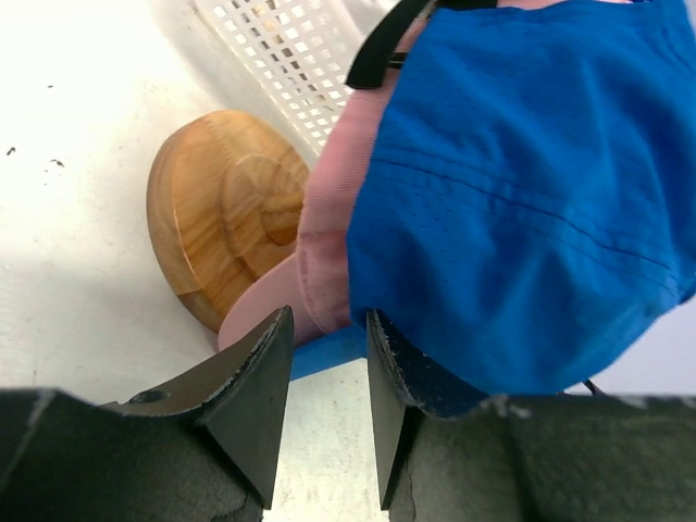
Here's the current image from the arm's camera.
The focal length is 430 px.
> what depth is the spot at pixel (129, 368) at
The distance between the lens and the spot at pixel (129, 368) is 20.2 centimetres.
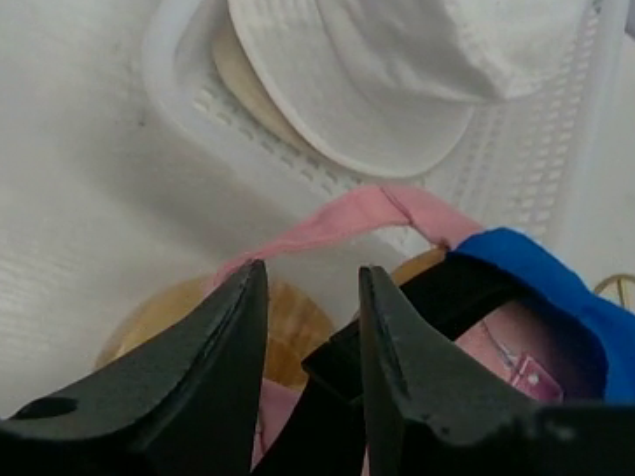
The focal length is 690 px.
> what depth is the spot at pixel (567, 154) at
The distance between the lens and the spot at pixel (567, 154) is 43.7 centimetres.
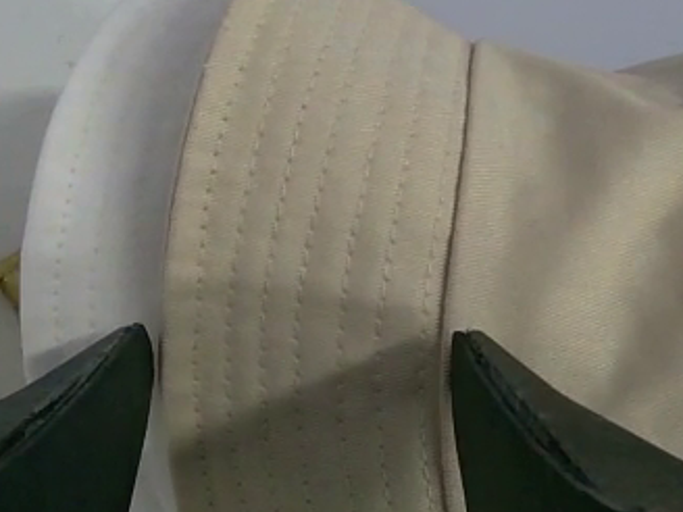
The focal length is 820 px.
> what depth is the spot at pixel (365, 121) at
The distance between the lens and the spot at pixel (365, 121) is 14.2 centimetres.
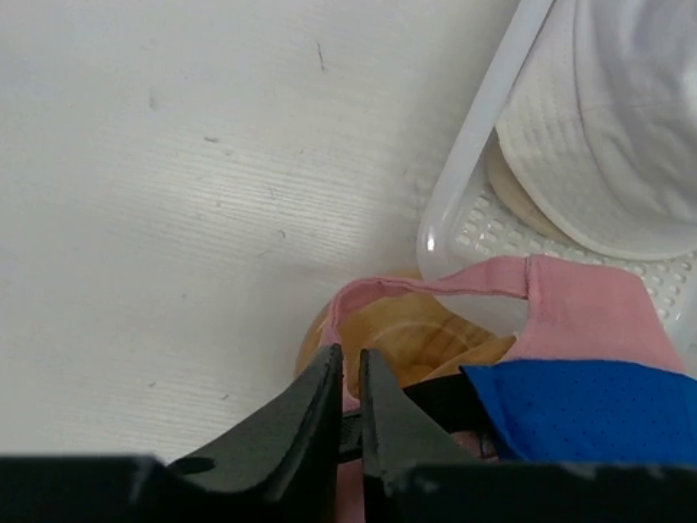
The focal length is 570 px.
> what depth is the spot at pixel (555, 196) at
The distance between the lens and the spot at pixel (555, 196) is 34.5 centimetres.
